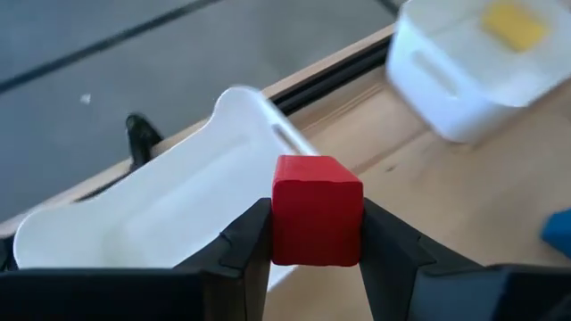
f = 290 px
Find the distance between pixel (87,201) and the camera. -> Around 22 centimetres
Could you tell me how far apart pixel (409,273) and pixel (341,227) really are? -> Around 3 centimetres
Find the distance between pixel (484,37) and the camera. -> Around 36 centimetres
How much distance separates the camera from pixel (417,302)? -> Around 6 centimetres
